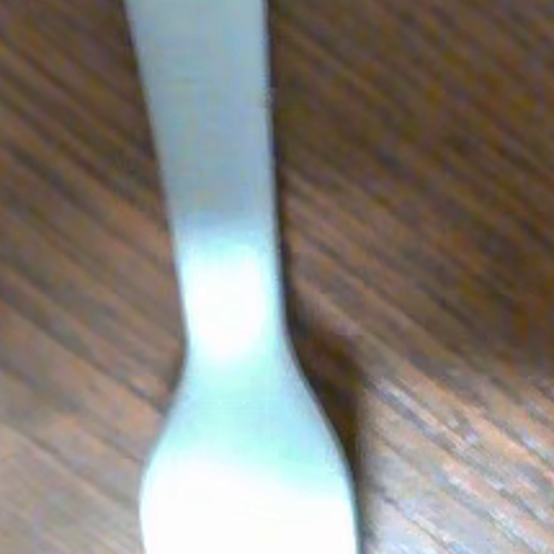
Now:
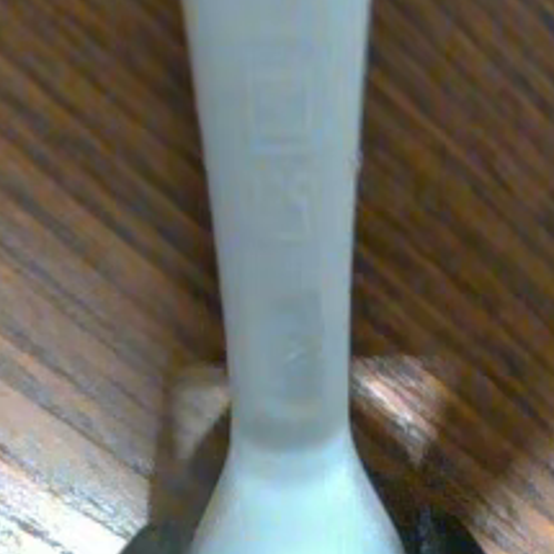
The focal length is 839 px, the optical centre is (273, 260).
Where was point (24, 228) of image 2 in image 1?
[27, 182]
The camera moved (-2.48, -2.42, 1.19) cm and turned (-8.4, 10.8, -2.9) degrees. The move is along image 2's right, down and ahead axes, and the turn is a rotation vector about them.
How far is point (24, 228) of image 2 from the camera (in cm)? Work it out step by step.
Match in image 1: (27, 182)
Lens distortion: small
Corrected for the turn = (27, 182) rotated by (8.4, -10.8, 2.9) degrees = (-159, 25)
Disparity in y = 25 − 228 = -203 px
Pixels from centre = 25 − 260 = -235 px
Depth = (focal length × move down − pixels from centre × move ahead) / disparity = (839 × (-2.42) − (-235) × 1.19) / (-203) = (-2030.38 − (-279.65)) / (-203) = -1750.73 / (-203) = 8.6 cm
